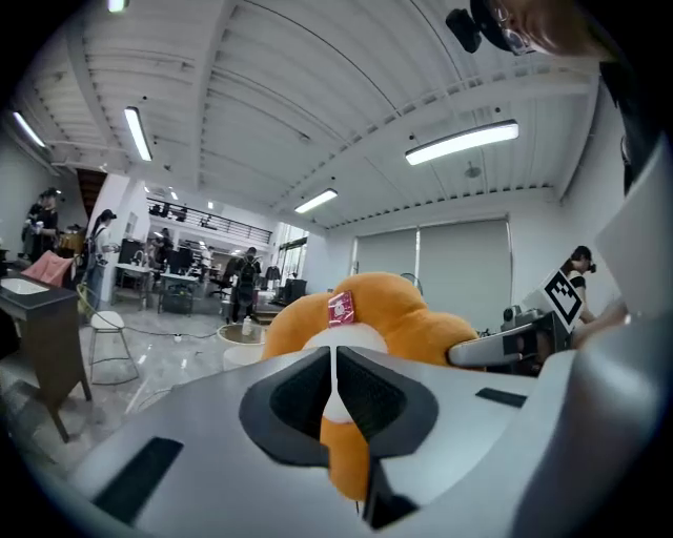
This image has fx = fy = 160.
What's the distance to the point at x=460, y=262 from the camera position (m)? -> The camera is 2.320 meters from the point at x=460, y=262.
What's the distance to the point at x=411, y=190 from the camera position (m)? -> The camera is 2.371 meters from the point at x=411, y=190.
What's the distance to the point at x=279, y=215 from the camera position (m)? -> The camera is 3.837 meters from the point at x=279, y=215.
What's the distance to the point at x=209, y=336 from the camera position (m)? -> The camera is 1.912 meters from the point at x=209, y=336.
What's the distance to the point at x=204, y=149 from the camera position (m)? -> The camera is 1.689 meters from the point at x=204, y=149.
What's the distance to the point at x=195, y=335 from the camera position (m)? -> The camera is 1.778 meters from the point at x=195, y=335.
